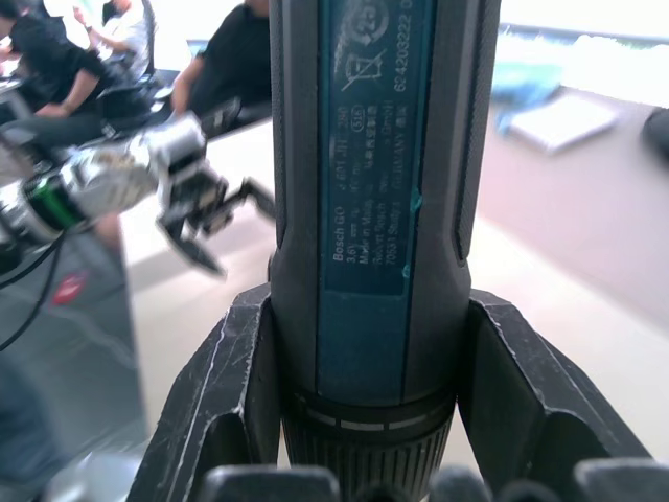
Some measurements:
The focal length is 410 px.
The picture puts the spot at (398, 437) at a depth of 7.5 cm.
The spot at (326, 428) appears at a camera distance of 7.6 cm.
The distance separating the spot at (358, 383) and the spot at (326, 428) is roughly 1.2 cm.
